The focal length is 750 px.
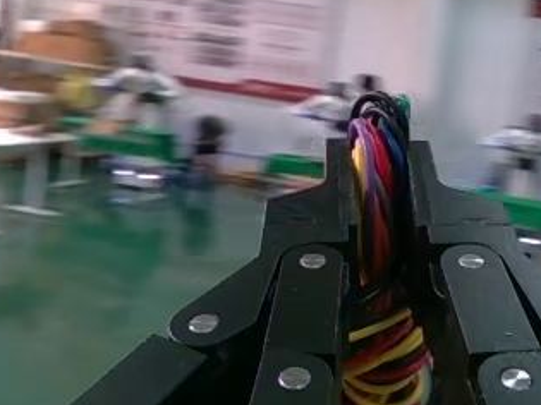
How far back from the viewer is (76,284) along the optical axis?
421.5 cm

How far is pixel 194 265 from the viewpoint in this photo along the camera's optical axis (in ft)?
15.938

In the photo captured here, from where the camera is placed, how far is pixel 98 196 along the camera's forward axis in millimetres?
6307

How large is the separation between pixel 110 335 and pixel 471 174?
438.0 centimetres

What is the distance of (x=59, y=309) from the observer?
12.527 ft

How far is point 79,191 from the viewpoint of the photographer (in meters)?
6.387

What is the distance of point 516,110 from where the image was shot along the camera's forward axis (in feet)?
22.403

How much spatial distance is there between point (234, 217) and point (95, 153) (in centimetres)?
142.8

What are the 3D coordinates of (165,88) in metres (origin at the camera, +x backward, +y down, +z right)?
(-6.843, -1.042, -0.935)

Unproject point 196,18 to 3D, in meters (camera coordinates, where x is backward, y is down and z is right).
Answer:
(-7.329, -1.814, -0.711)

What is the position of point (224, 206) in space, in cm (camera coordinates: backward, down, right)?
(-682.7, 3.1, -40.1)

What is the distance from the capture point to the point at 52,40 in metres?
7.044

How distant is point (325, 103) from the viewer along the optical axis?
6855 millimetres

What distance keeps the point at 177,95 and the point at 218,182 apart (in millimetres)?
978

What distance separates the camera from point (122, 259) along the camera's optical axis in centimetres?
473.8
